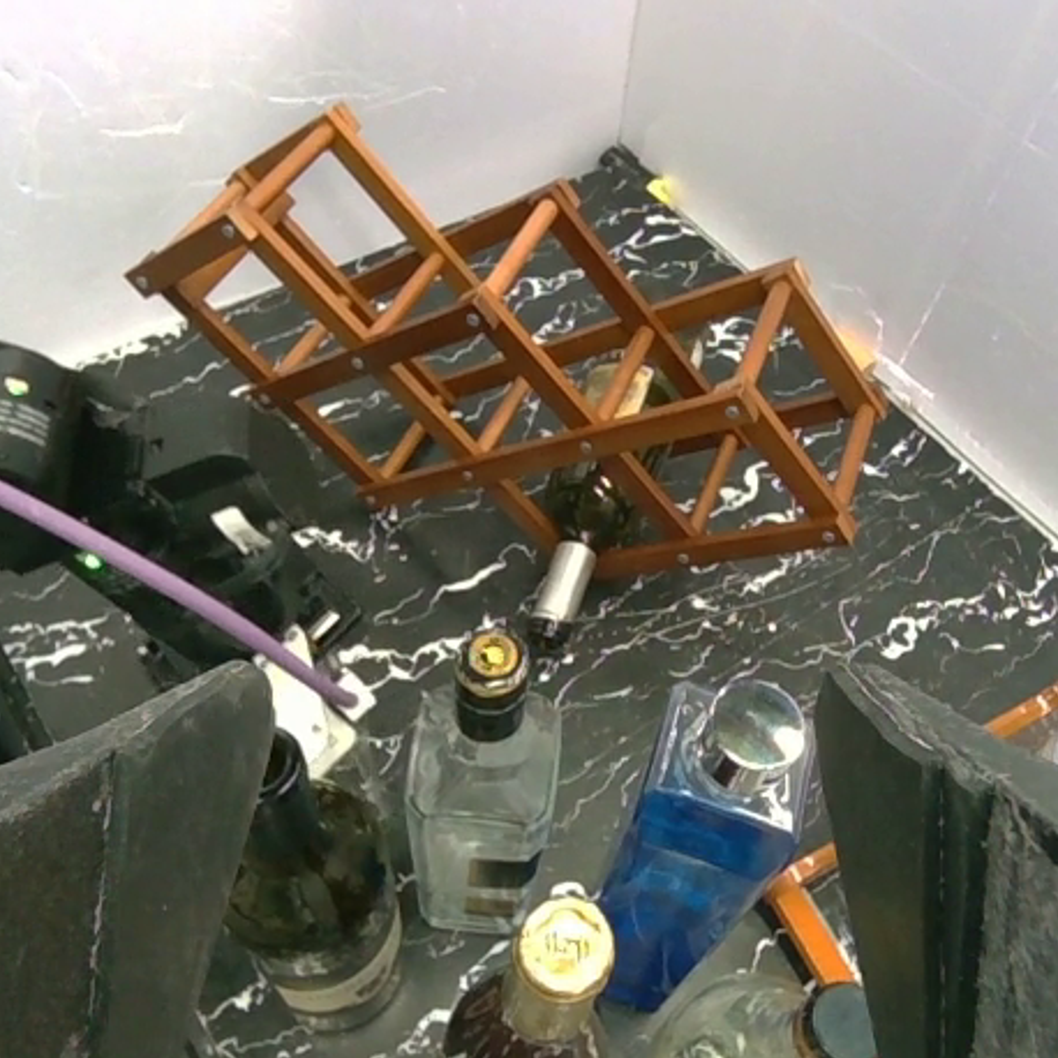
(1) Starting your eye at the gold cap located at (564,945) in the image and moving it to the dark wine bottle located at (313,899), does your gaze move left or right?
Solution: left
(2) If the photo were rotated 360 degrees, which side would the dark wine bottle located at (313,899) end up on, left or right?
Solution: left
